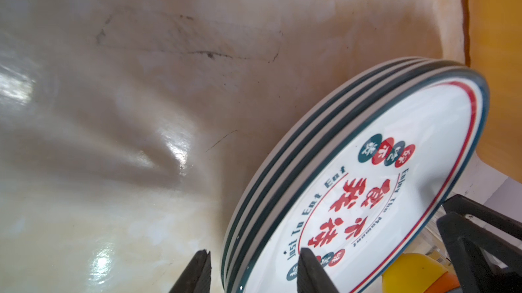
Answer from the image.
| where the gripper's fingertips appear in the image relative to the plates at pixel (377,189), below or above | below |
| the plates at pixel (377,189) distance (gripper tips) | 117 mm |
